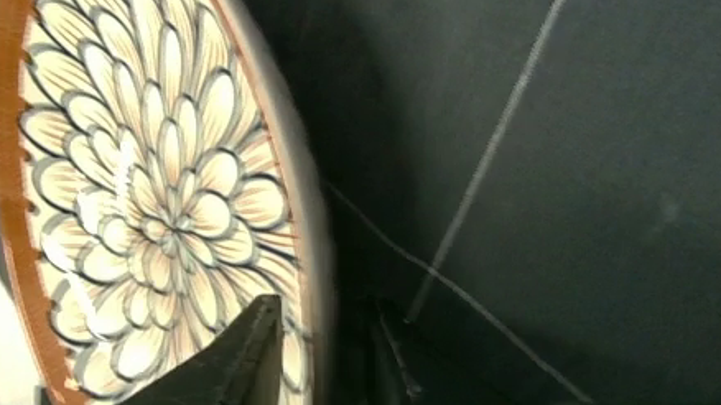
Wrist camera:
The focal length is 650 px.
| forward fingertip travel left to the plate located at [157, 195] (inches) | 2.6 |
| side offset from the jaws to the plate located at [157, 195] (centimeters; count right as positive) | -5.6 |
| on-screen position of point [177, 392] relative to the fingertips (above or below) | below |
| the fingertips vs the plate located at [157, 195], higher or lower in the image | lower |
